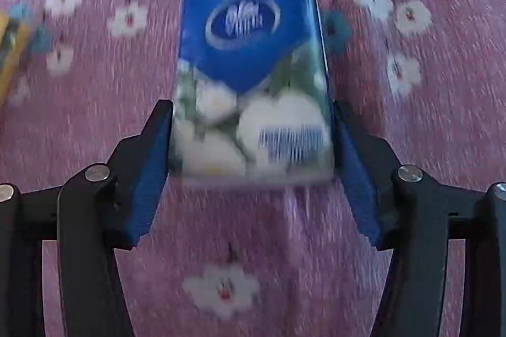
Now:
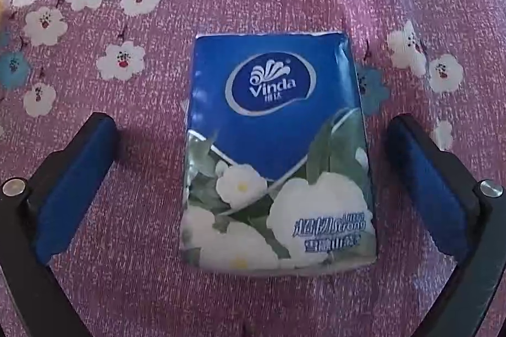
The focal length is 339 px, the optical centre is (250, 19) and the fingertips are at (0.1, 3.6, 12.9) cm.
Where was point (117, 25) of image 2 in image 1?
out of view
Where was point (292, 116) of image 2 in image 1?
[258, 45]
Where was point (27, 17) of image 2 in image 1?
out of view
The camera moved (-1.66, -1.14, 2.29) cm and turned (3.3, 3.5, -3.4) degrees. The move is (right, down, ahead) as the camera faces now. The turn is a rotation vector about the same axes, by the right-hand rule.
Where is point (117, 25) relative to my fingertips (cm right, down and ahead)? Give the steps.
Same point in image 1: out of view, so can't triangulate
Depth by eye ≈ 14.0 cm
Right of the camera ≈ -5.8 cm
Down from the camera ≈ 0.3 cm
Offset = (right, down, depth) − fingertips = (-5.8, 0.3, 14.0) − (0.1, 3.6, 12.9) = (-5.9, -3.3, 1.1) cm
Would the fingertips close on that exact spot? no
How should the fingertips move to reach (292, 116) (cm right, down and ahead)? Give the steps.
Same point in image 1: (258, 45)
Lens distortion: small
Corrected for the turn = (258, 45) rotated by (-3.3, -3.5, 3.4) degrees = (235, 65)
Disparity in x = 235 − 292 = -57 px
Pixels from centre = 235 − 250 = -15 px
Depth = (focal length × move right − pixels from centre × move ahead) ÷ disparity = (339 × (-1.66) − (-15) × 2.29) ÷ (-57) = (-562.74 − (-34.35)) ÷ (-57) = -528.39 ÷ (-57) = 9.3 cm
Right of the camera ≈ 1.2 cm
Down from the camera ≈ 2.8 cm
Offset = (right, down, depth) − fingertips = (1.2, 2.8, 9.3) − (0.1, 3.6, 12.9) = (1.1, -0.8, -3.6) cm
Would the fingertips close on that exact spot? no
